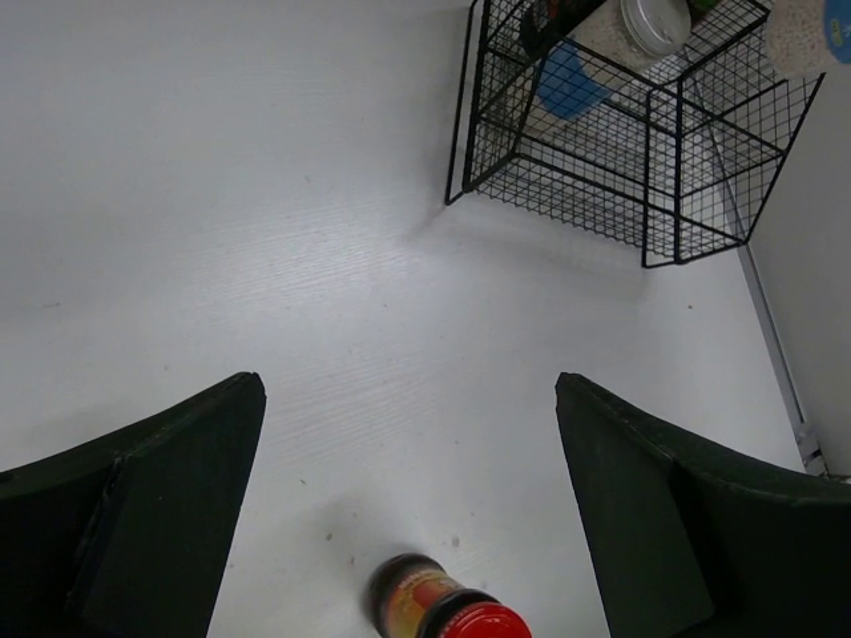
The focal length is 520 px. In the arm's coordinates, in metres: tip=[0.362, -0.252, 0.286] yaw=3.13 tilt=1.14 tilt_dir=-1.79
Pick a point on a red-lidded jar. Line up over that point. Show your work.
Red-lidded jar: pixel (415, 601)
Spot straight below the gripper: (277, 416)
Error right in the image ≈ 0.083 m
Error up in the image ≈ -0.121 m
Image right, in the arm's axes = (cos(yaw), sin(yaw)) = (cos(3.13), sin(3.13)) = (-1.000, 0.012)
Image up, in the arm's axes = (-sin(yaw), cos(yaw)) = (-0.012, -1.000)
Move = error right × image right + error up × image up = 0.083 × (-1.000, 0.012) + (-0.121) × (-0.012, -1.000) = (-0.082, 0.122) m
New position = tip + move = (0.362, -0.252) + (-0.082, 0.122) = (0.280, -0.130) m
Length of the move = √((-0.082)² + 0.122²) = 0.147 m
Lined up to begin with (within 0.02 m)? 0.147 ≥ 0.02, so no
